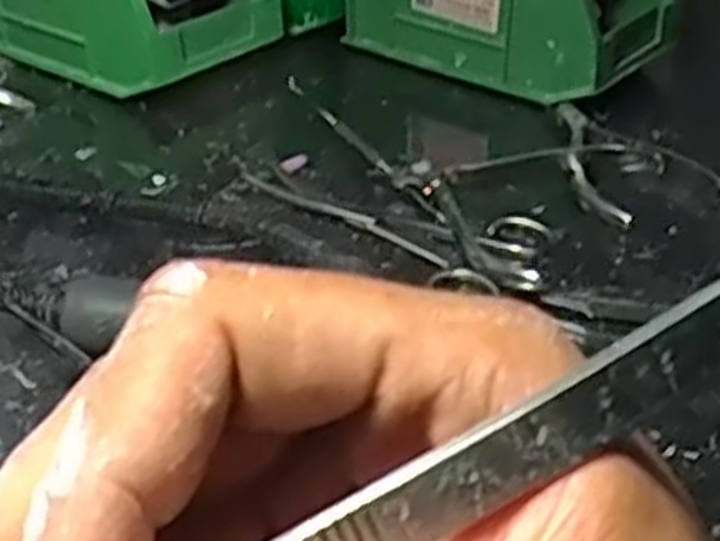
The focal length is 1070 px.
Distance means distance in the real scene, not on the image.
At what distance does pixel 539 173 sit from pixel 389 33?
0.177 metres

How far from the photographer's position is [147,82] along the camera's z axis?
554 millimetres

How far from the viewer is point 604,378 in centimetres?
13.7

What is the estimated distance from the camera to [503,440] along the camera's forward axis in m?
0.135

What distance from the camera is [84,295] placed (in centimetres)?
36.7

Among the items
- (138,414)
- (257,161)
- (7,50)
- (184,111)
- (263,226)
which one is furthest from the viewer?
(7,50)

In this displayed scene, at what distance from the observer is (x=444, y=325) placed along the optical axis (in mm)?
140

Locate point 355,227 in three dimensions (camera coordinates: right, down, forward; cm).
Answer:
(-0.2, -1.8, 45.9)

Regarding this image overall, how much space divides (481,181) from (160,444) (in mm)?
392

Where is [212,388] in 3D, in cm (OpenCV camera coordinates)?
(-1.8, 1.4, 12.8)

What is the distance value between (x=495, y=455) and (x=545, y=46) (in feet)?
1.487

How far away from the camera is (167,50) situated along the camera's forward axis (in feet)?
1.787

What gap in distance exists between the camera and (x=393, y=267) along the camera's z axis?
1.434 ft

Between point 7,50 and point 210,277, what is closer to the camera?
point 210,277

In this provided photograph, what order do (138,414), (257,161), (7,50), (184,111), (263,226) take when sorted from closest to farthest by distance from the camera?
1. (138,414)
2. (263,226)
3. (257,161)
4. (184,111)
5. (7,50)

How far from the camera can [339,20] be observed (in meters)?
0.639

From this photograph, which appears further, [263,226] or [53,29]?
[53,29]

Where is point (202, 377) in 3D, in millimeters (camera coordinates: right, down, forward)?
(-19, 13, 128)

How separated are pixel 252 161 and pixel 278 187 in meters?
0.033

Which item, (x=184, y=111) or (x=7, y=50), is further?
(x=7, y=50)

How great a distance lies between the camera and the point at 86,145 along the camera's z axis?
52.5 centimetres

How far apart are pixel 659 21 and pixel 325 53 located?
19.7 centimetres

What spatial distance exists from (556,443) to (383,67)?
0.518m
